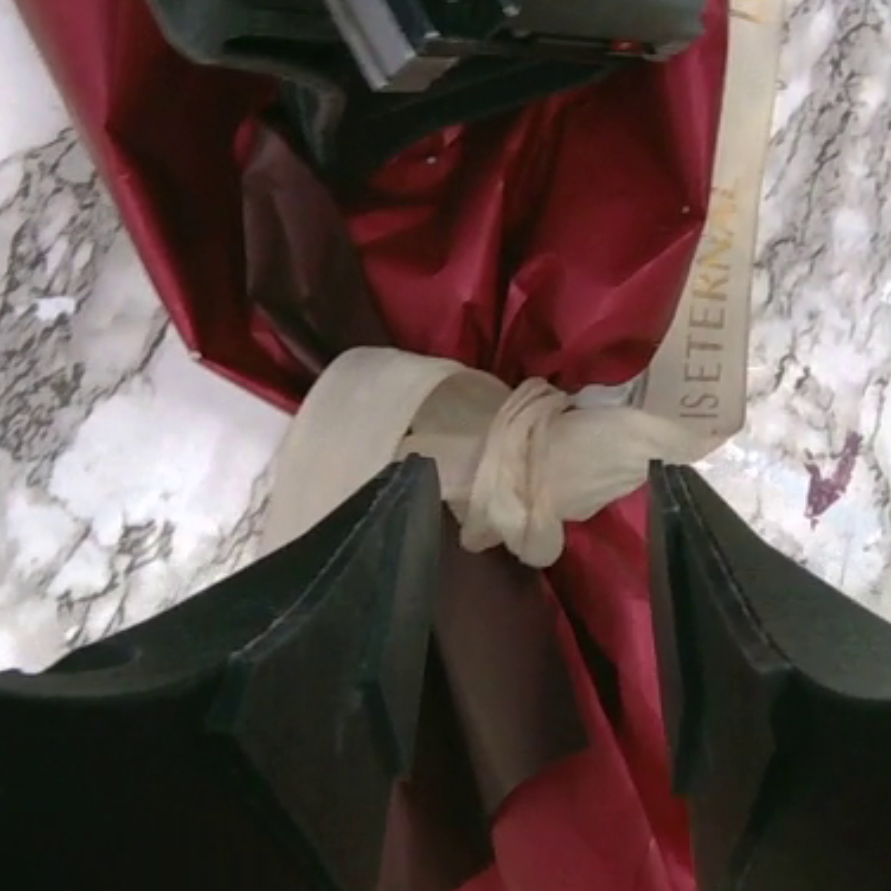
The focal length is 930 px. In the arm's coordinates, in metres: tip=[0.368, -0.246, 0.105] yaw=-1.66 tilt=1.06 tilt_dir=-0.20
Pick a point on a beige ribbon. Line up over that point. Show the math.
Beige ribbon: at (531, 463)
Going straight down, the gripper lands at: (514, 494)
Gap right in the image ≈ 0.004 m
Gap up in the image ≈ 0.006 m
Image right, in the arm's axes = (cos(yaw), sin(yaw)) = (cos(-1.66), sin(-1.66)) = (-0.089, -0.996)
Image up, in the arm's axes = (-sin(yaw), cos(yaw)) = (0.996, -0.089)
Move = gap right × image right + gap up × image up = 0.004 × (-0.089, -0.996) + 0.006 × (0.996, -0.089) = (0.006, -0.005) m
New position = tip + move = (0.368, -0.246) + (0.006, -0.005) = (0.374, -0.251) m
Length of the move = √(0.006² + (-0.005)²) = 0.008 m
Lined up to begin with (within 0.02 m)? 0.008 < 0.02, so yes
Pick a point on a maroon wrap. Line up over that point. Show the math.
Maroon wrap: at (520, 245)
Going straight down, the gripper lands at: (514, 494)
Gap right in the image ≈ 0.002 m
Gap up in the image ≈ 0.054 m
Image right, in the arm's axes = (cos(yaw), sin(yaw)) = (cos(-1.66), sin(-1.66)) = (-0.089, -0.996)
Image up, in the arm's axes = (-sin(yaw), cos(yaw)) = (0.996, -0.089)
Move = gap right × image right + gap up × image up = 0.002 × (-0.089, -0.996) + 0.054 × (0.996, -0.089) = (0.054, -0.007) m
New position = tip + move = (0.368, -0.246) + (0.054, -0.007) = (0.422, -0.253) m
Length of the move = √(0.054² + (-0.007)²) = 0.054 m
Lined up to begin with (within 0.02 m)? 0.054 ≥ 0.02, so no
